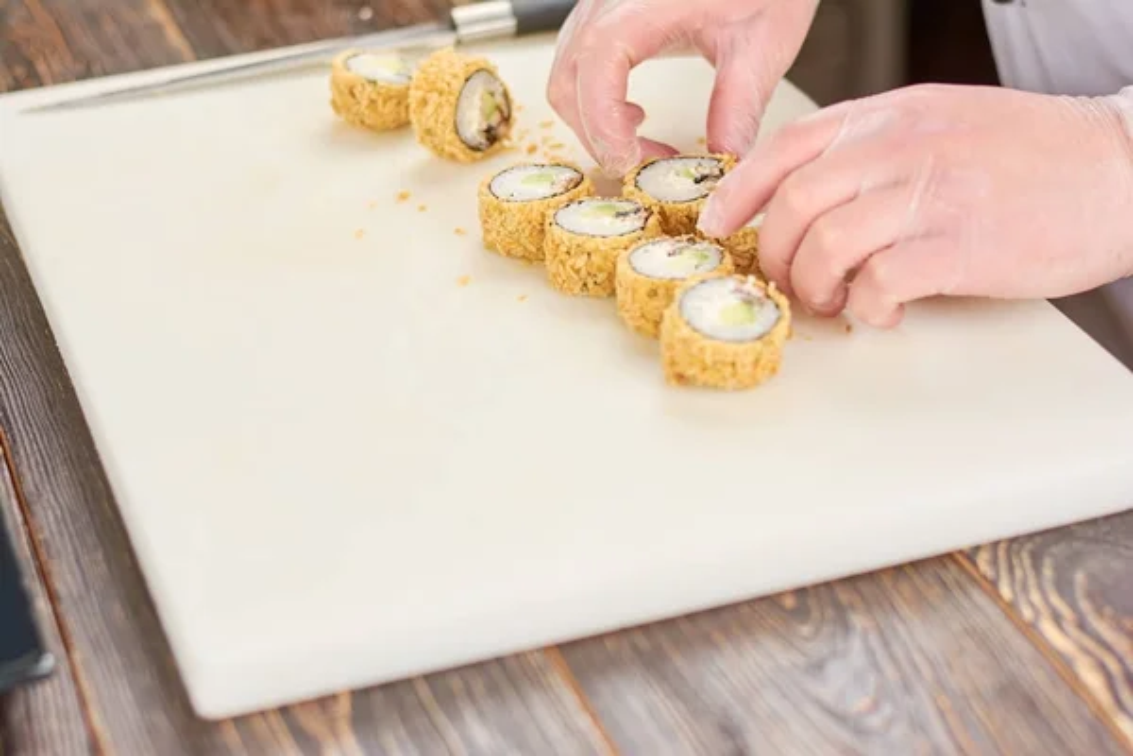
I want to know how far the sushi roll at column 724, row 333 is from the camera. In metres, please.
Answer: about 0.694m
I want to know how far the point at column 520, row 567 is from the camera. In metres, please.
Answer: about 0.636m
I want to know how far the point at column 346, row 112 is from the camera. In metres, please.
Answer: about 0.851m
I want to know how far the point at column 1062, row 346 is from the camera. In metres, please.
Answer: about 0.715m
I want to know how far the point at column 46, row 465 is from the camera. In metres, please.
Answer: about 0.690m
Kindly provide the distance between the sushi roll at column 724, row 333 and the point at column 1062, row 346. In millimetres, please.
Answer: about 116mm
